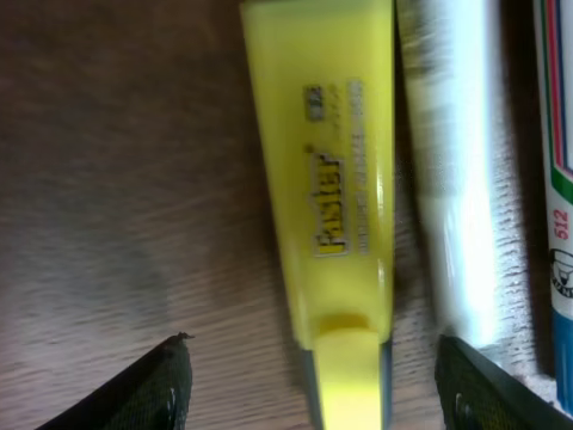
Prompt: Facing the lens head-on, would the white pen near <451, 179> be off to your left or right?
Response: left

Prompt: After the white pen near <451, 179> and the yellow highlighter near <326, 179> trade places, the white pen near <451, 179> ends up on which side of where it started in the image, right or left?
Response: left

